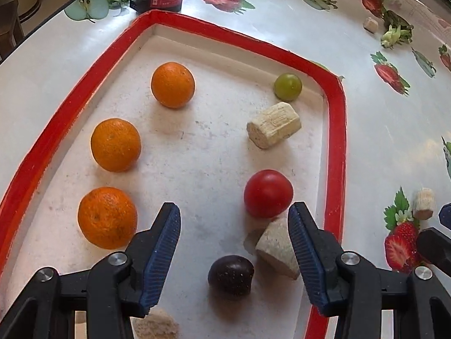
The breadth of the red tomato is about thirty-two millimetres.
